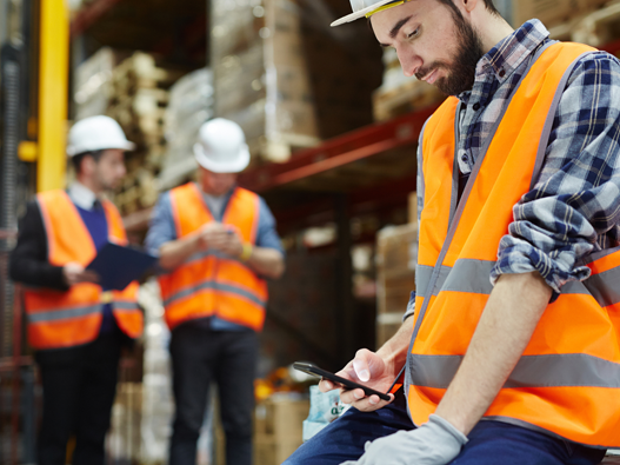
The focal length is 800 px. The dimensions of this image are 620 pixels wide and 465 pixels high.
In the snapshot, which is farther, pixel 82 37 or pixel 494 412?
pixel 82 37

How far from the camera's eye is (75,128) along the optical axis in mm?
4473

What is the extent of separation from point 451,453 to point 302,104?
14.4 feet

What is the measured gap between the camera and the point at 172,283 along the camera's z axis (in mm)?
4364

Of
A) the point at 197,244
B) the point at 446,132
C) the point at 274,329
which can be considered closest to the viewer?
the point at 446,132

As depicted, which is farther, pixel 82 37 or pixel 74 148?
pixel 82 37

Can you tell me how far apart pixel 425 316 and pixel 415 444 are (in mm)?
331

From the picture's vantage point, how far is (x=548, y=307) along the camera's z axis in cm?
147

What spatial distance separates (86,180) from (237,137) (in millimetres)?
902

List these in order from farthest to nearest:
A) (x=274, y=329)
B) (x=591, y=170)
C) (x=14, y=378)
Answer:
(x=274, y=329) → (x=14, y=378) → (x=591, y=170)

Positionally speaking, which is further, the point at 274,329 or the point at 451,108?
the point at 274,329

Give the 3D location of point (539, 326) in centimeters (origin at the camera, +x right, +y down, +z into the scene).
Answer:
(42, 17, 148)

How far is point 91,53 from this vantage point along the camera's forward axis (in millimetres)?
9007

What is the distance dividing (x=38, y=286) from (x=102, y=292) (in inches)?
14.9

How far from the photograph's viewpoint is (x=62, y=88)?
6721mm

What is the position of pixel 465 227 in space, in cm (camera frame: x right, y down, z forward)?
(30, -1, 158)

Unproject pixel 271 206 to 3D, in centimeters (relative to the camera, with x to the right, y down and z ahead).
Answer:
(-37, -25, 763)

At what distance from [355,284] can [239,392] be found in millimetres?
4990

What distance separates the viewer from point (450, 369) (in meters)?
1.53

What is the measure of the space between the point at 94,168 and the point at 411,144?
1916mm

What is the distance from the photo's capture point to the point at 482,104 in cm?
167

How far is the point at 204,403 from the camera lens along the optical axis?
408 centimetres

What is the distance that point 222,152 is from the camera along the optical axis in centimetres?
452
